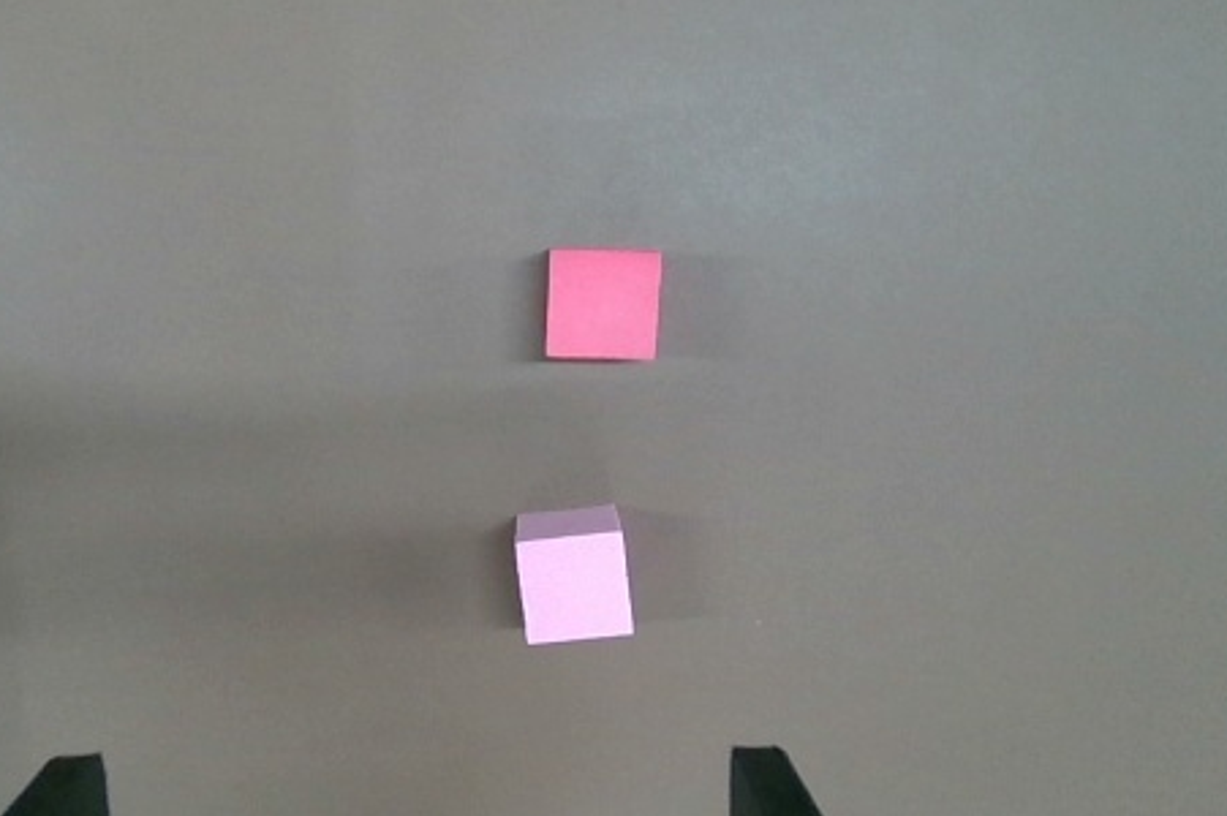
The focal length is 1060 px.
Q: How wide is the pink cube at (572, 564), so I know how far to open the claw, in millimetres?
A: It measures about 59 millimetres.
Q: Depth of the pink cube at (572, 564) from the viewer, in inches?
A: 23.1 inches, roughly.
